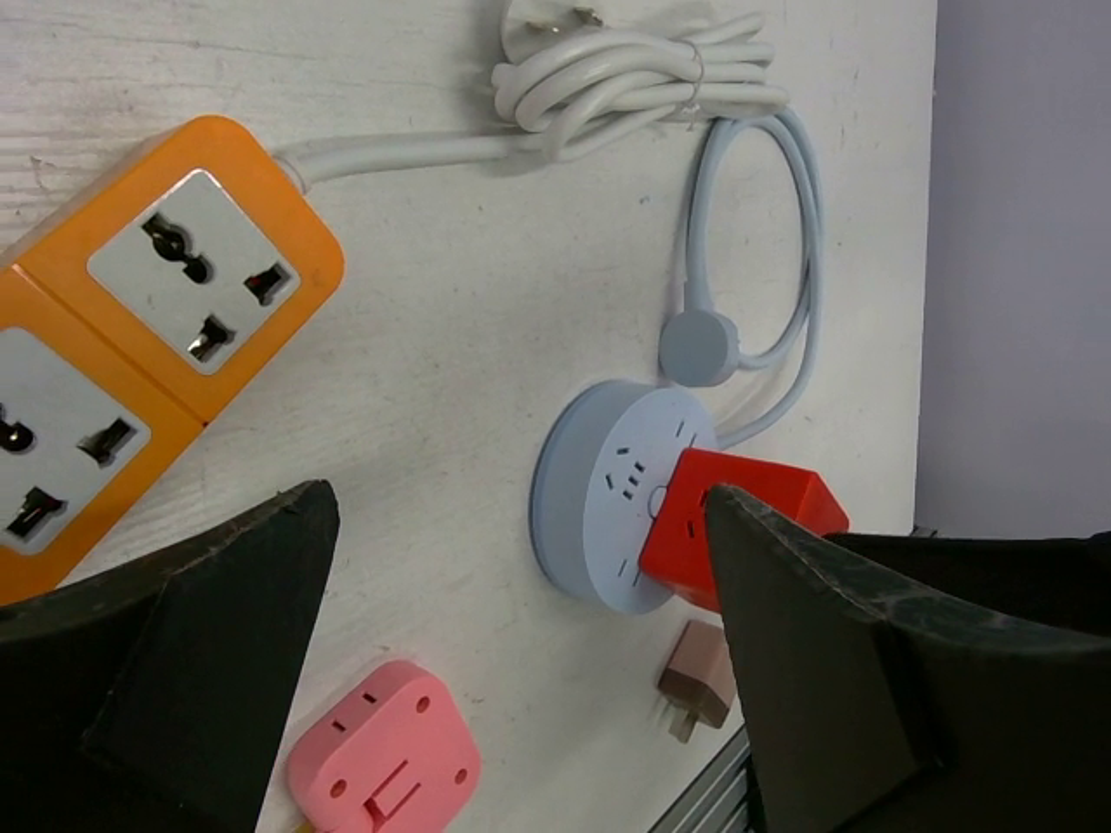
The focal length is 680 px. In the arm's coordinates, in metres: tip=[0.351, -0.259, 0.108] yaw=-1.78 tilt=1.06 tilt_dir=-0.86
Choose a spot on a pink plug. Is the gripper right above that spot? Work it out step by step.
Pink plug: pixel (387, 764)
Spot straight below the gripper: (315, 455)
Offset right in the image ≈ 0.015 m
Offset up in the image ≈ -0.105 m
Image right, in the arm's axes = (cos(yaw), sin(yaw)) = (cos(-1.78), sin(-1.78)) = (-0.208, -0.978)
Image up, in the arm's axes = (-sin(yaw), cos(yaw)) = (0.978, -0.208)
Move = offset right × image right + offset up × image up = 0.015 × (-0.208, -0.978) + (-0.105) × (0.978, -0.208) = (-0.106, 0.007) m
Target = tip + move = (0.351, -0.259) + (-0.106, 0.007) = (0.245, -0.252) m
Length of the move = √((-0.106)² + 0.007²) = 0.106 m
Lined up (within 0.02 m)? 0.106 ≥ 0.02, so no
